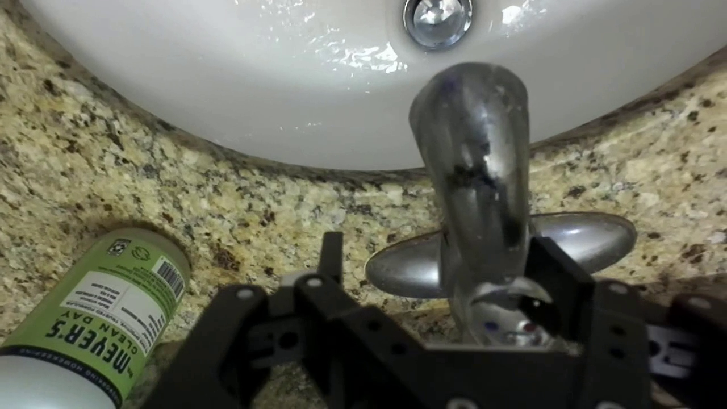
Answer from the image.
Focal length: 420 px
**Question:** Could you tell me how far apart the spot at [413, 261] and the white basin seen at [198, 68] really are? Measure in centimetres. Leave out the unit.
**Answer:** 17.1

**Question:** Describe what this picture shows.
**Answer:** A black gripper reaches around a chrome faucet on a speckled stone counter, with a white sink behind it and a green-labelled Mrs. Meyer's bottle to the left.

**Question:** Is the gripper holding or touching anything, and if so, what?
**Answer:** It's around the faucet, but contact isn't clear

**Question:** Estimate the camera's range to the spot at [464, 278]. Measure in centimetres. Leave out the unit.
**Answer:** 16.9

**Question:** closest to cam between the spot seen at [509, 318] and the chrome faucet seen at [483, 181]?
**Answer:** chrome faucet

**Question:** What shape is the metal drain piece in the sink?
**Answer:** Round

**Question:** 50 centimetres: is the white basin seen at [198, 68] farther than that from the camera?
**Answer:** No.

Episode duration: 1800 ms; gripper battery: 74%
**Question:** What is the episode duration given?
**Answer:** 1800 ms

